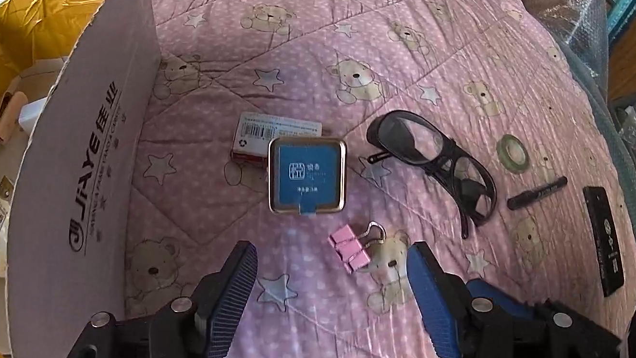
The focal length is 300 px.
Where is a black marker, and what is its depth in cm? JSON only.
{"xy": [536, 193], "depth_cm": 27.8}
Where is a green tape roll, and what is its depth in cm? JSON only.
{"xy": [513, 151], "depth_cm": 30.3}
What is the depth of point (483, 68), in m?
0.369
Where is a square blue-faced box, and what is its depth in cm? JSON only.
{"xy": [306, 176], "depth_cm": 17.7}
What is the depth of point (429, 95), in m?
0.310
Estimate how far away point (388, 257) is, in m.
0.220
